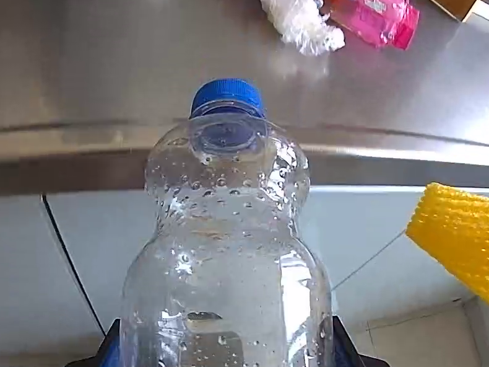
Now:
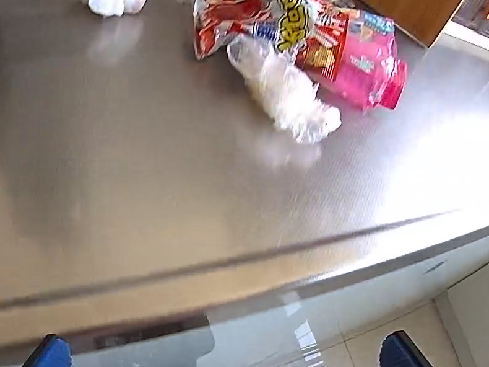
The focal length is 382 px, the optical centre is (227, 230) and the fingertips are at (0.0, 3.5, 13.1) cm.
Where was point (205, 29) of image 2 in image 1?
out of view
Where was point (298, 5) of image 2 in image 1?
out of view
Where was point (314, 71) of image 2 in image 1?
out of view
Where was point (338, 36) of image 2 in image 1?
out of view
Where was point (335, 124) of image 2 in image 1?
[338, 43]
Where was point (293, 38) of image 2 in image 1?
out of view
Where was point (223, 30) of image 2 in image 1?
out of view
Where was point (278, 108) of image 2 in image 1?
[284, 24]
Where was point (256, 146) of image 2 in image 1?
[268, 58]
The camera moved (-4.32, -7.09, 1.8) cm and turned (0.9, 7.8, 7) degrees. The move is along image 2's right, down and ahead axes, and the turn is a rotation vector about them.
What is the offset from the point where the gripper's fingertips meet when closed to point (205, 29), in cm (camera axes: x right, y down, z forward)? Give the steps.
In image 1: out of view, so can't triangulate
Depth ≈ 26.4 cm
Right of the camera ≈ -1.7 cm
Down from the camera ≈ -15.4 cm
From the fingertips = (right, down, depth) − fingertips = (-1.7, -15.4, 26.4) − (0.0, 3.5, 13.1) = (-1.7, -18.9, 13.3) cm
Between the fingers? no
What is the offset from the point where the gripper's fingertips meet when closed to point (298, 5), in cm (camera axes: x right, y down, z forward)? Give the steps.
In image 1: out of view, so can't triangulate
Depth ≈ 24.9 cm
Right of the camera ≈ 5.3 cm
Down from the camera ≈ -16.9 cm
From the fingertips = (right, down, depth) − fingertips = (5.3, -16.9, 24.9) − (0.0, 3.5, 13.1) = (5.3, -20.4, 11.8) cm
Between the fingers? no
